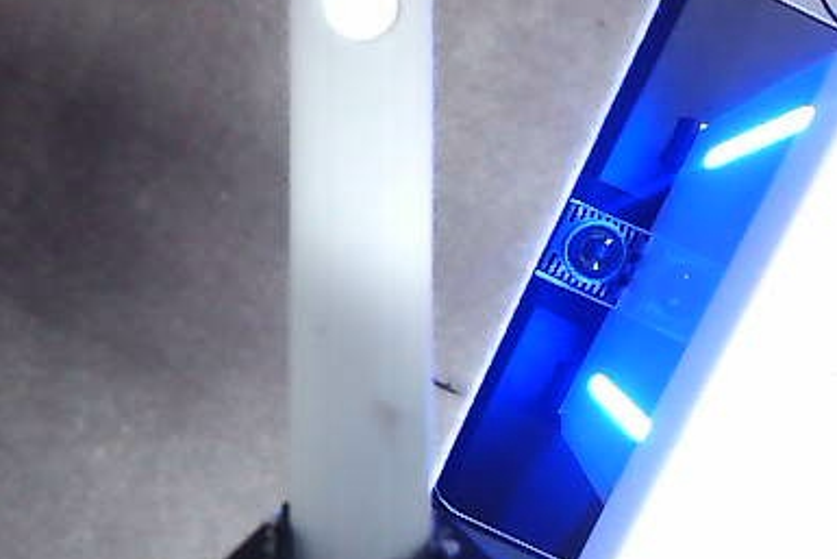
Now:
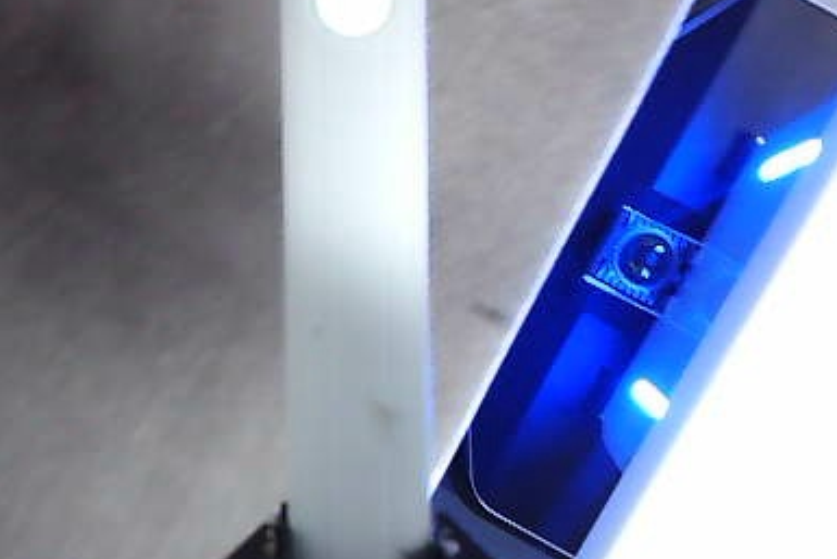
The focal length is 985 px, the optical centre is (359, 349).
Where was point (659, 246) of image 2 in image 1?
[608, 238]
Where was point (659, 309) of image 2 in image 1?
[612, 301]
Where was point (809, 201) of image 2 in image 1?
[768, 243]
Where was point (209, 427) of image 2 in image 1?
[151, 514]
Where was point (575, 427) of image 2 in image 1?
[534, 423]
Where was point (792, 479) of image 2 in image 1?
[764, 533]
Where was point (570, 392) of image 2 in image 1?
[528, 388]
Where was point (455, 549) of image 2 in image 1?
on the gripper
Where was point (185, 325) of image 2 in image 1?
[118, 408]
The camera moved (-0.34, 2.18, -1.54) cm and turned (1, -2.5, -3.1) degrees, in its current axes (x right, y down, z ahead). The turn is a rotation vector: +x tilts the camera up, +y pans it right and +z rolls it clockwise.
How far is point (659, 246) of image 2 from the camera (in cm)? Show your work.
Match in image 1: (608, 238)
Lens distortion: small
Corrected for the turn = (608, 238) rotated by (-1, 2.5, 3.1) degrees = (659, 269)
Disparity in y = 269 - 246 = 23 px
Pixels from centre = 269 - 349 = -80 px
Depth = (focal length · move down - pixels from centre · move ahead) / disparity = (985 · 2.18 - (-80) · (-1.54)) / 23 = (2147.3 - 123.2) / 23 = 2024.1 / 23 = 88.0 cm
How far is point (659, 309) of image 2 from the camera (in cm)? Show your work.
Match in image 1: (612, 301)
Lens distortion: small
Corrected for the turn = (612, 301) rotated by (-1, 2.5, 3.1) degrees = (660, 333)
Disparity in y = 333 - 309 = 24 px
Pixels from centre = 333 - 349 = -16 px
Depth = (focal length · move down - pixels from centre · move ahead) / disparity = (985 · 2.18 - (-16) · (-1.54)) / 24 = (2147.3 - 24.64) / 24 = 2122.66 / 24 = 88.4 cm
